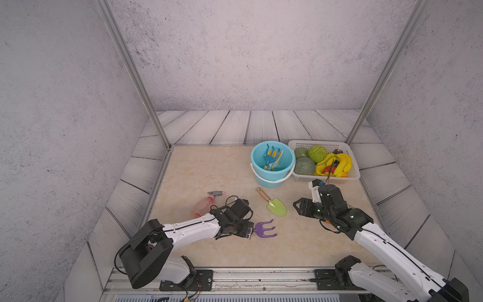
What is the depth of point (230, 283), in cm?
73.8
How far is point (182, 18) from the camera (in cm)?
76.0
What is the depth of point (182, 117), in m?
1.118
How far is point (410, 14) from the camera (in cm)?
74.7
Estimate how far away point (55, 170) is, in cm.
53.7
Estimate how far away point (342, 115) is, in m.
1.110
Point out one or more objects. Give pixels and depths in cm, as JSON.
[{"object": "blue rake yellow handle", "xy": [273, 154], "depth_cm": 101.3}, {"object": "yellow toy shovel", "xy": [278, 158], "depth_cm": 100.4}, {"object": "dark green melon", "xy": [304, 165], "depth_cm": 97.3}, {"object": "green trowel wooden handle", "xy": [276, 207], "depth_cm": 94.8}, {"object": "green cabbage", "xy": [317, 153], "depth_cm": 99.9}]
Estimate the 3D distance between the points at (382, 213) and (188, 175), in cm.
104.7
